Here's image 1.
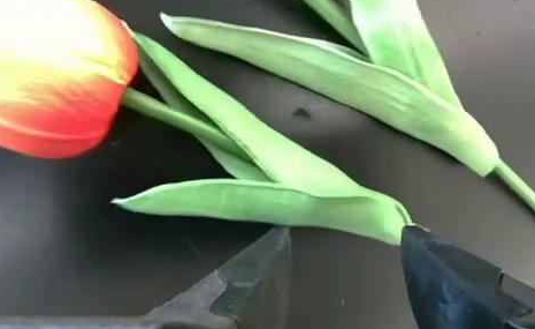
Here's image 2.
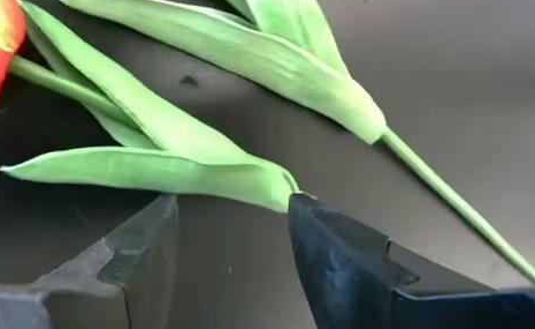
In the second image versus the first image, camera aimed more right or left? right
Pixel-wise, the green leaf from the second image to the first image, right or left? right
